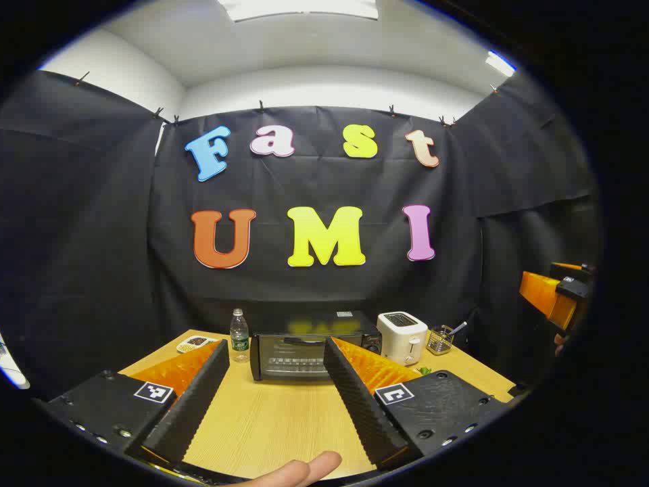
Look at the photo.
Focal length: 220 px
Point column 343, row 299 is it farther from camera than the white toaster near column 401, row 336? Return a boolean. true
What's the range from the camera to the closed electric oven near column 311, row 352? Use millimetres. 463
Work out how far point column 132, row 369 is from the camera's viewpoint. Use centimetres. 32.3
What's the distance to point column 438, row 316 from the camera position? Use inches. 34.8
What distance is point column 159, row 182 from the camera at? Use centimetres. 78.6
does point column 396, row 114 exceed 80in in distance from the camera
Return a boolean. false
